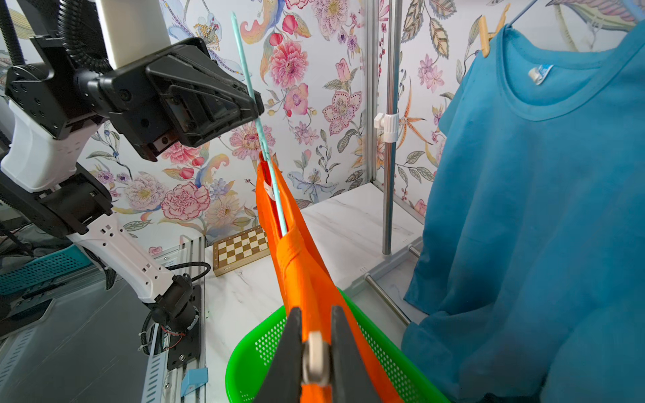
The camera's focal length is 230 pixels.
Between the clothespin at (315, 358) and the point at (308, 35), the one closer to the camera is the clothespin at (315, 358).
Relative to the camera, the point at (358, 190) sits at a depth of 37.5 inches.
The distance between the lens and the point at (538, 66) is 9.3 inches.
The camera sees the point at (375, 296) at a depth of 22.8 inches.
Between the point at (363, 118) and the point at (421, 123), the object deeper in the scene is the point at (363, 118).
